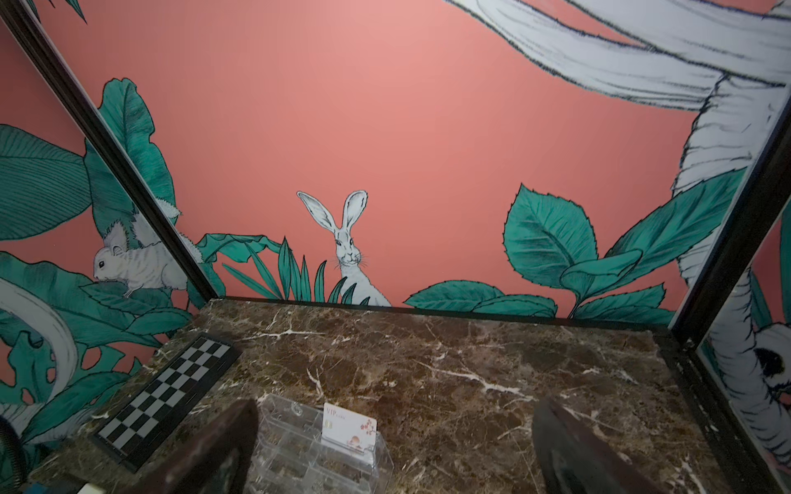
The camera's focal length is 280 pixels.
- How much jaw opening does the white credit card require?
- 47 mm
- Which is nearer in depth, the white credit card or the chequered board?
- the white credit card
